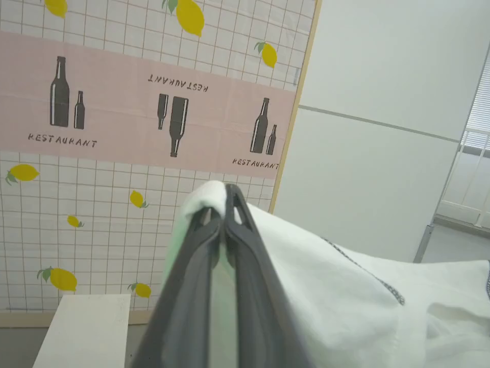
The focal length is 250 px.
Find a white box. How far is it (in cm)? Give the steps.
Pixel: (91, 327)
Edge pixels: (48, 331), (126, 331)
Size in pixels = 126 - 48 = 78 px
Physical size: about 21.5 cm
Depth = focal length * physical size / size in pixels = 250 * 21.5 / 78 = 68.9 cm
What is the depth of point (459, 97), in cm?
112.5
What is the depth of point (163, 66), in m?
0.698
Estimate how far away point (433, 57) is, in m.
1.020
